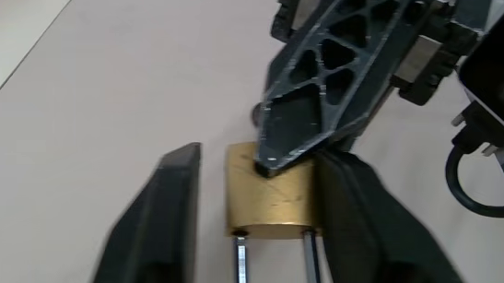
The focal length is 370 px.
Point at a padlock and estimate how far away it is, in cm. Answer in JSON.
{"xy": [275, 207], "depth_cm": 8.3}
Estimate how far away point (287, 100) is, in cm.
9.1
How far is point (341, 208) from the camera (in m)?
0.08
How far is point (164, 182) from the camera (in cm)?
8.5
